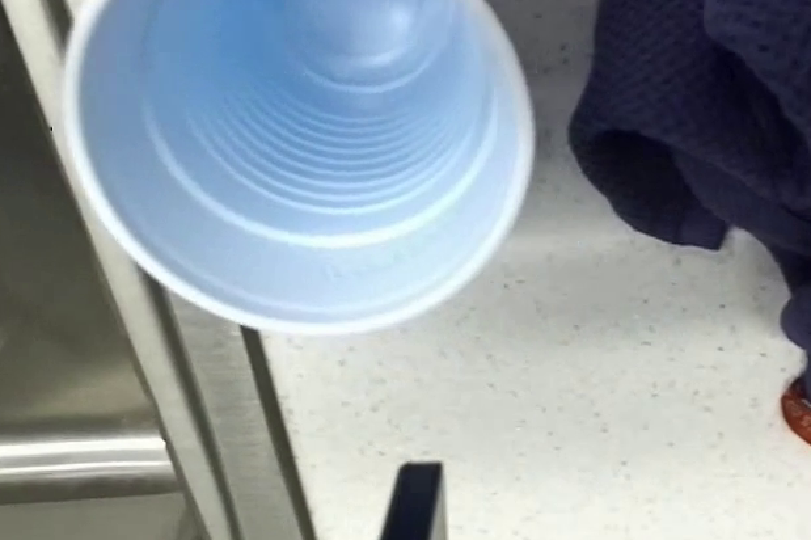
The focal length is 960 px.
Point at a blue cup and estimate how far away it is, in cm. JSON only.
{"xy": [296, 127], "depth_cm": 26.6}
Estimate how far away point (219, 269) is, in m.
0.22
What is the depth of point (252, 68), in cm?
26.2
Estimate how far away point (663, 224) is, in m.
0.33
